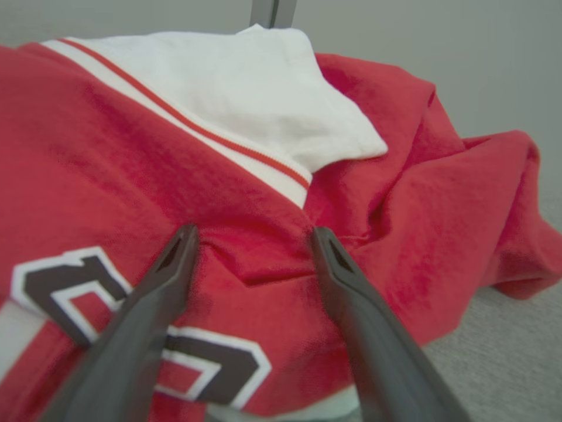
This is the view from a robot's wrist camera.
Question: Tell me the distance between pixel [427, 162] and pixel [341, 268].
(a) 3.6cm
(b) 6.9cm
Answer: b

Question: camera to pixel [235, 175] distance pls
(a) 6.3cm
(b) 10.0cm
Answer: b

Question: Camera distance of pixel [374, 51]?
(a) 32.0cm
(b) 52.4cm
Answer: b

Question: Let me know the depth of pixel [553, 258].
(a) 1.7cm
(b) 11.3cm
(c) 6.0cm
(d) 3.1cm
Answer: b

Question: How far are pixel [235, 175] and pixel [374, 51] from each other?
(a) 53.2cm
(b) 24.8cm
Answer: a

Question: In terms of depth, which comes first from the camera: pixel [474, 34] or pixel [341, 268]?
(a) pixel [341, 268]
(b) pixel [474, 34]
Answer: a

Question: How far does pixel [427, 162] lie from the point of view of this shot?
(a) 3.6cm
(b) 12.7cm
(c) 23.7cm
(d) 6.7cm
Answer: b

